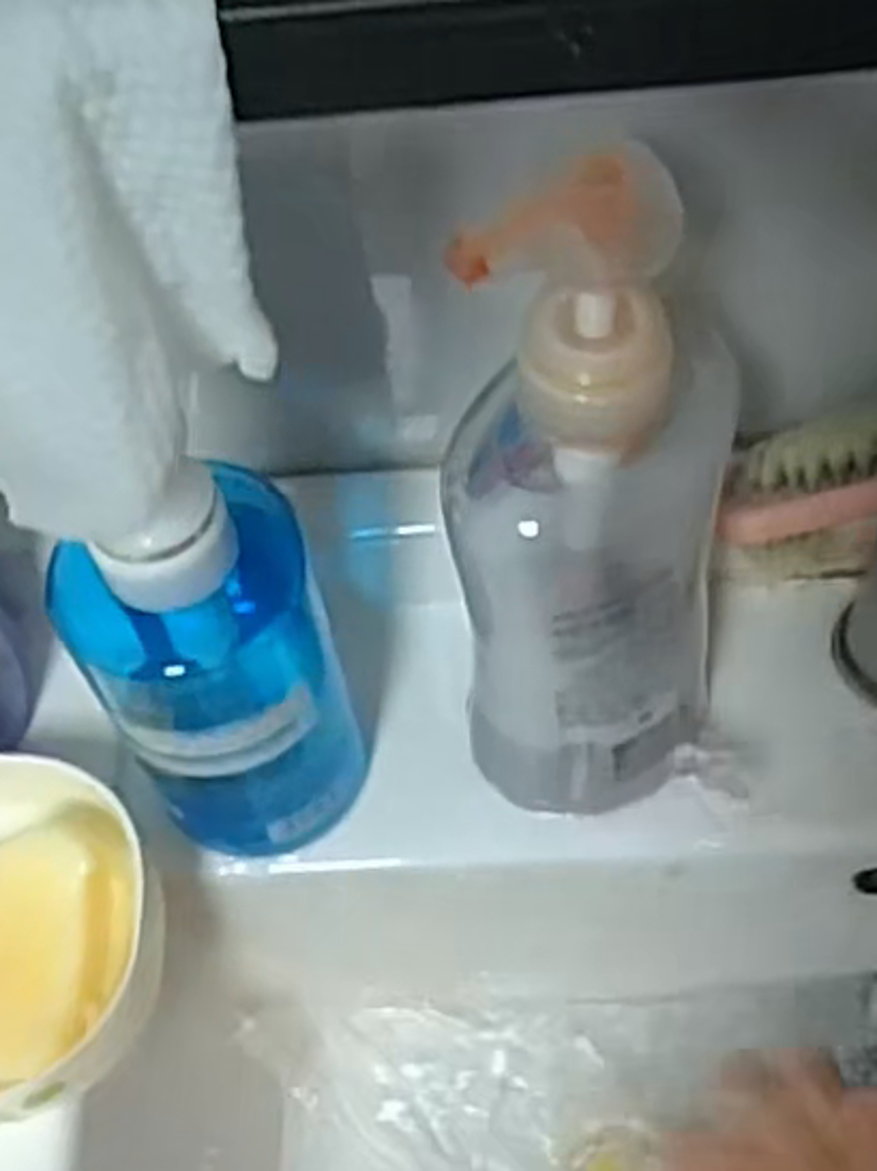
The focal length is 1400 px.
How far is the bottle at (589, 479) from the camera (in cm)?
36.3
